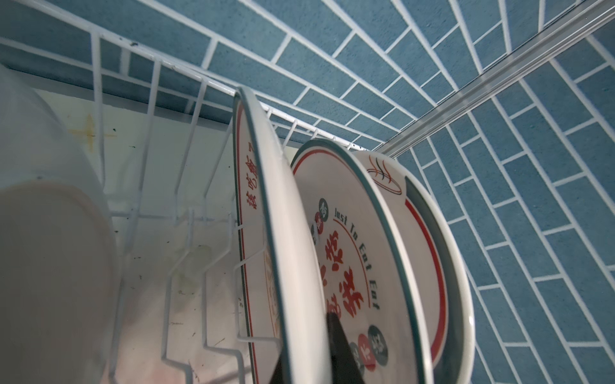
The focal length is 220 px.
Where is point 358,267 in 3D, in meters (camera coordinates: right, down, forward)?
(0.028, 0.038, 0.134)

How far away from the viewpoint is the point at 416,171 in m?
0.505

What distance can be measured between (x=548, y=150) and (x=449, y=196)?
15.9 centimetres

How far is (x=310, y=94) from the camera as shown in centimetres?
31.6

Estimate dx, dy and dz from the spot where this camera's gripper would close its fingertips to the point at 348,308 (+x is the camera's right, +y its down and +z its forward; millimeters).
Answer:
(25, 18, 54)

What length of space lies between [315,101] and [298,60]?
0.074 metres

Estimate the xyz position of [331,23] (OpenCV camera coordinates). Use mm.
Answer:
(20, -179, 233)

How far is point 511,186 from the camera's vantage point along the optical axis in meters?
0.387

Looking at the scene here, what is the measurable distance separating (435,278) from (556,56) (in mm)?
470

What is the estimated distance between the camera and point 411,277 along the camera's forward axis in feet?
0.244

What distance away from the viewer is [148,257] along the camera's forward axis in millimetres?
179

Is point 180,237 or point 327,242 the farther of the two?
point 180,237

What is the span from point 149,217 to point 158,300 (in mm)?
66

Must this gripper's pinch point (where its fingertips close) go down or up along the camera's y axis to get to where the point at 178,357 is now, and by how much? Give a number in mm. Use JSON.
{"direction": "down", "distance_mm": 62}

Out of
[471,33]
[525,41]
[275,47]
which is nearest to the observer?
[275,47]

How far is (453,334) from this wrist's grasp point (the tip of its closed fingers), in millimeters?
81

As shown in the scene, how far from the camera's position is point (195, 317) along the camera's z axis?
184 millimetres

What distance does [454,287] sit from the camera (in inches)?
4.48

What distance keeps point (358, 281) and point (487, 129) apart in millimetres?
447

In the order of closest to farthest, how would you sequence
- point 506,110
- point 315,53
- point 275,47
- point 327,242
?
point 327,242
point 275,47
point 315,53
point 506,110

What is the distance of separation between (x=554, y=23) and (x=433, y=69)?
192 millimetres

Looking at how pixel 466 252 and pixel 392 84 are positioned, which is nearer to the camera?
pixel 392 84

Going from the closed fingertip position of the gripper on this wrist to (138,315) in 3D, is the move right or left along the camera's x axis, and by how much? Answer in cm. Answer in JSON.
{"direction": "left", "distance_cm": 13.0}

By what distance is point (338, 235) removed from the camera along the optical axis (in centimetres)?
15.6

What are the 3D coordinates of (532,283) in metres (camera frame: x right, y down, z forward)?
(0.373, 0.130, 0.366)

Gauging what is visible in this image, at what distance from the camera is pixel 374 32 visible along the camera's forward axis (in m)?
0.257

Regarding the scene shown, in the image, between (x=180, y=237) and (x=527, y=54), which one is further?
(x=527, y=54)
